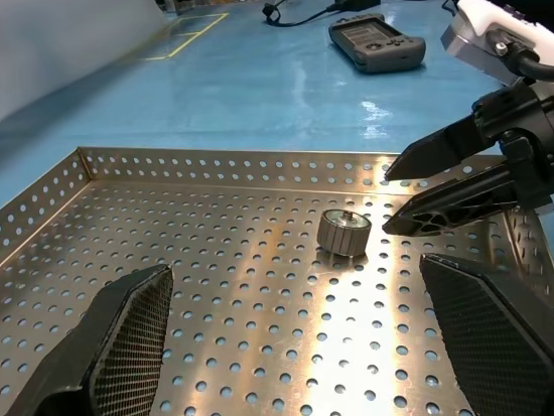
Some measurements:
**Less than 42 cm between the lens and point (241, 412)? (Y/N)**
Y.

